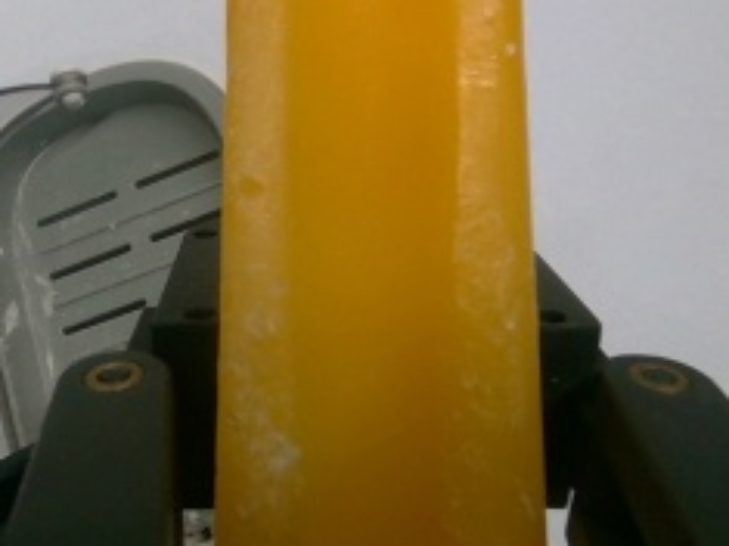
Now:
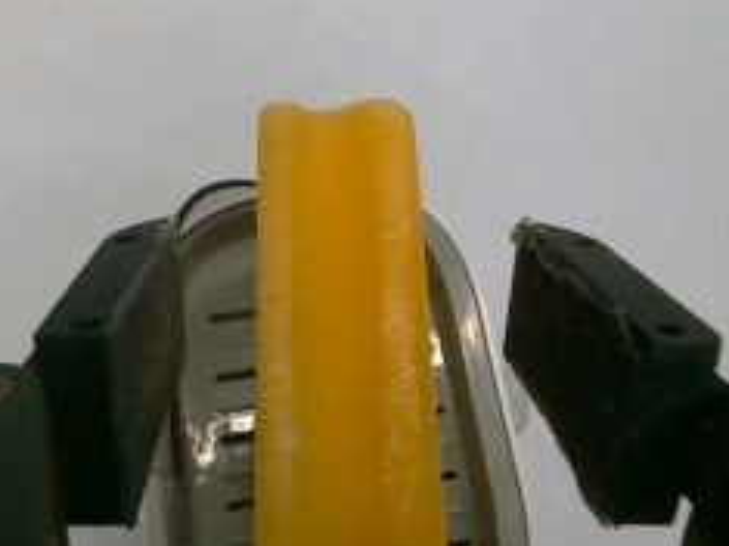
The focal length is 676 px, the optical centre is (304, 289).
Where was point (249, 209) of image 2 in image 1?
[57, 108]
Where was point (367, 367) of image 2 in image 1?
moved
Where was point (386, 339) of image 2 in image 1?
moved
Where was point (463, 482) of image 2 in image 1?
hidden
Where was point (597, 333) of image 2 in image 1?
on the gripper
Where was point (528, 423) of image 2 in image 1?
hidden
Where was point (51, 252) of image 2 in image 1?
out of view
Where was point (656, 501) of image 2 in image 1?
on the gripper
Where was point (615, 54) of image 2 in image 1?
out of view
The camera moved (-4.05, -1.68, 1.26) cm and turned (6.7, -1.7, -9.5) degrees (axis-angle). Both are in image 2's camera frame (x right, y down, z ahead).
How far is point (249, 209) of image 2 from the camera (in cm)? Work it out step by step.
Same point in image 1: (57, 108)
Lens distortion: small
Without the rotation = (57, 108) rotated by (-6.7, 1.7, 9.5) degrees = (111, 157)
Shift in x = 111 - 249 = -138 px
Pixels from centre = 111 - 304 = -193 px
Depth = (focal length * move right - pixels from centre * move ahead) / shift = (676 * (-4.05) - (-193) * 1.26) / (-138) = (-2737.8 - (-243.18)) / (-138) = -2494.62 / (-138) = 18.1 cm
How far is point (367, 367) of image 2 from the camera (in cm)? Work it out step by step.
Same point in image 1: it moved, so can't triangulate
Depth ~ 9.6 cm
